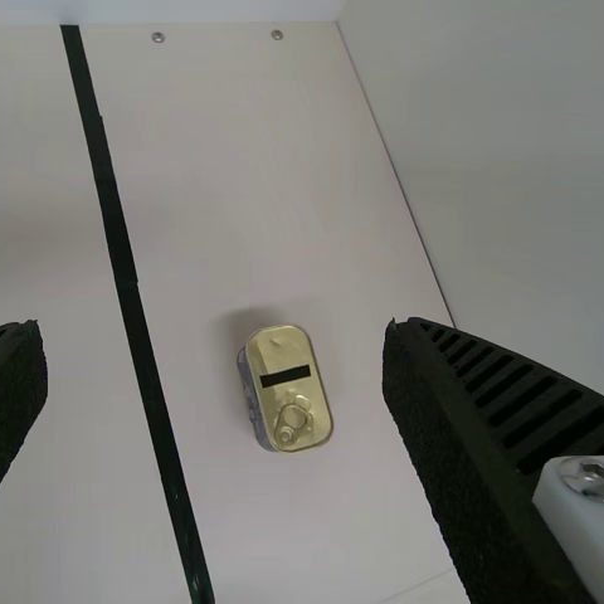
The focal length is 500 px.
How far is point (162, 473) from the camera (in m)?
0.396
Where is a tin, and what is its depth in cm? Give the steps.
Pixel: (287, 390)
Edges: (268, 328), (300, 451)
Size in the image = sqrt((300 - 268)^2 + (451 - 328)^2) = 127 px
True size ≈ 10.0 cm
Depth = focal length * true size / size in the image = 500 * 10.0 / 127 = 39.4 cm
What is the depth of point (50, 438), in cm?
38.4
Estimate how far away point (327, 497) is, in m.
0.422
